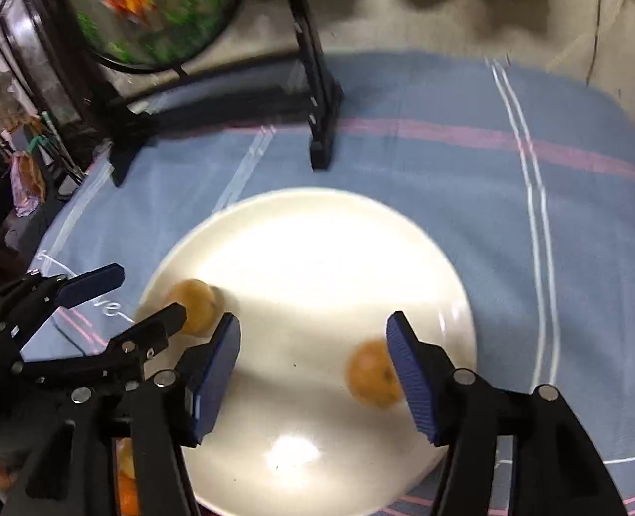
| pixel of the plate | 319,255 |
| depth of the spot at pixel 549,255 | 19.0 centimetres. |
